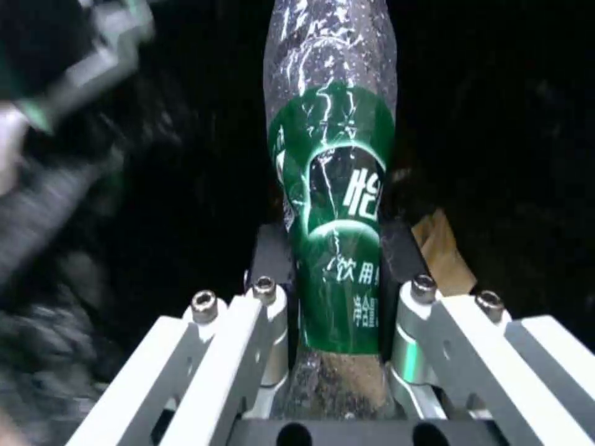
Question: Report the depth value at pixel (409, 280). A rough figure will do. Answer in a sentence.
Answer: The camera sees pixel (409, 280) at a depth of 3 inches.

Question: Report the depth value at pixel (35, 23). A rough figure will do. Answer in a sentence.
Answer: The camera sees pixel (35, 23) at a depth of 6 inches.

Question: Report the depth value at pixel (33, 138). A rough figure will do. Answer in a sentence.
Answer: The camera sees pixel (33, 138) at a depth of 6 inches.

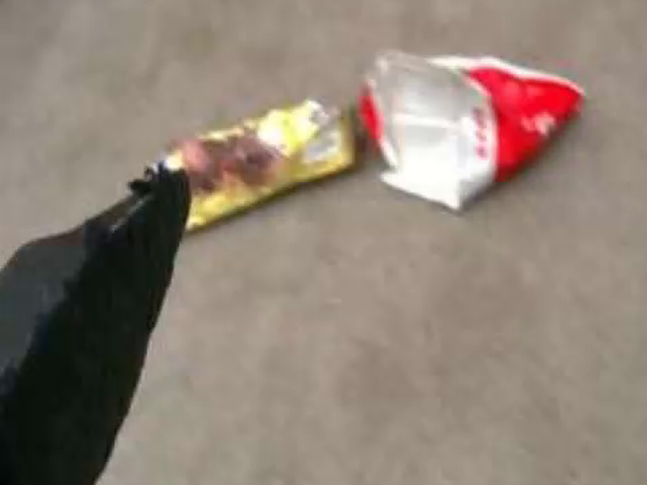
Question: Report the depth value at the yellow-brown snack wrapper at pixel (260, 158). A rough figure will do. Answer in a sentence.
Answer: The camera sees the yellow-brown snack wrapper at pixel (260, 158) at a depth of 22 inches.

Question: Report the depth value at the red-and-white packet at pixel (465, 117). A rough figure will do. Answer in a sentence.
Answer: The camera sees the red-and-white packet at pixel (465, 117) at a depth of 17 inches.

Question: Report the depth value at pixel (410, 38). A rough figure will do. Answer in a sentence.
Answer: The camera sees pixel (410, 38) at a depth of 23 inches.

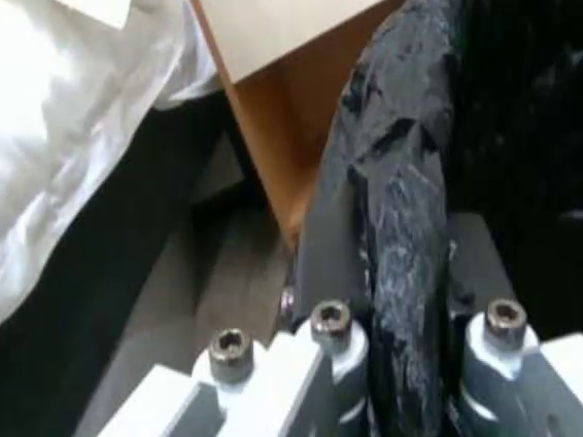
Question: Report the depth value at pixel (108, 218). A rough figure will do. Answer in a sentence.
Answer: The camera sees pixel (108, 218) at a depth of 23 inches.

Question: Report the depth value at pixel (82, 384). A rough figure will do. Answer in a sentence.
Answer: The camera sees pixel (82, 384) at a depth of 20 inches.

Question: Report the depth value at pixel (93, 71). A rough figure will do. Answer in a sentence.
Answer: The camera sees pixel (93, 71) at a depth of 21 inches.

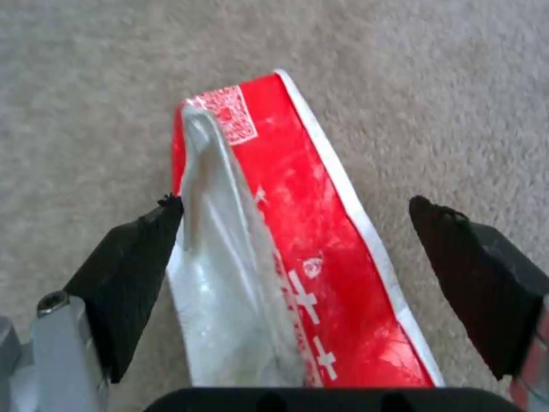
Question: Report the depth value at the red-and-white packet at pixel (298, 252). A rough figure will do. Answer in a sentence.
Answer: The camera sees the red-and-white packet at pixel (298, 252) at a depth of 5 inches.

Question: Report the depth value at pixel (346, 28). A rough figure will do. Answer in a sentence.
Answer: The camera sees pixel (346, 28) at a depth of 8 inches.

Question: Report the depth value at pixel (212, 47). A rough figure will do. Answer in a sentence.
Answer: The camera sees pixel (212, 47) at a depth of 7 inches.

